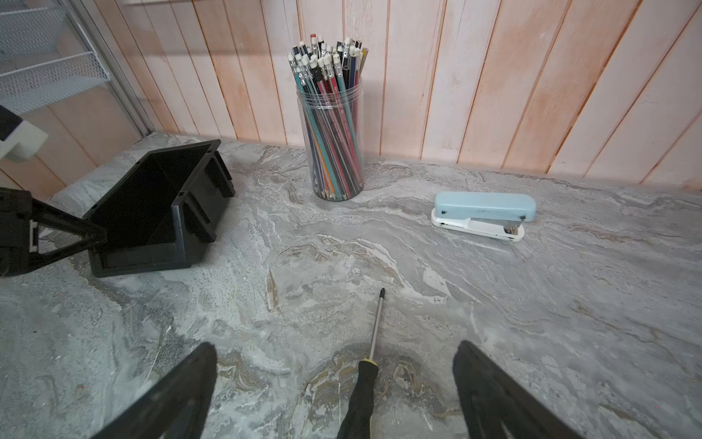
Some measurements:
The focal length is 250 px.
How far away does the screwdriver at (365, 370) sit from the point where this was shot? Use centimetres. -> Depth: 20.8 centimetres.
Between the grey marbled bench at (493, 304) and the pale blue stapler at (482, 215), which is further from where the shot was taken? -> The pale blue stapler is farther.
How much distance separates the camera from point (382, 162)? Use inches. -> About 17.3 inches from the camera.
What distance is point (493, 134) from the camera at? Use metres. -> It's roughly 0.404 metres from the lens.
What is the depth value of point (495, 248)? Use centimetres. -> It's roughly 29.6 centimetres from the lens.
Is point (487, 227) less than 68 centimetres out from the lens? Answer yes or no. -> yes
